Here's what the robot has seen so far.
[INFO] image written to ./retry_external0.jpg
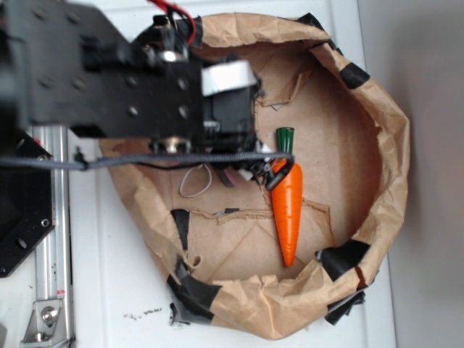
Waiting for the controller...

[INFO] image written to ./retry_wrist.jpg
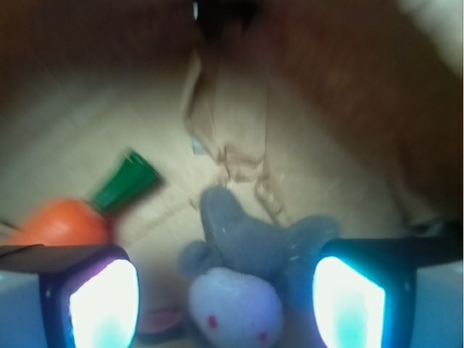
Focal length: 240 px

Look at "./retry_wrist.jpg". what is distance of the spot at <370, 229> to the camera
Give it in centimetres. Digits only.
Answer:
11.4
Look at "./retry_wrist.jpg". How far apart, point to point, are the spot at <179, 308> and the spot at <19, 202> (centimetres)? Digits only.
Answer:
9.7
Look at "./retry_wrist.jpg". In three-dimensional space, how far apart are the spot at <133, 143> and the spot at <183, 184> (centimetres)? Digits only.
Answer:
3.5
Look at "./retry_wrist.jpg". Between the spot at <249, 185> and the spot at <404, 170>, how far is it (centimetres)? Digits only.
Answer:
7.4
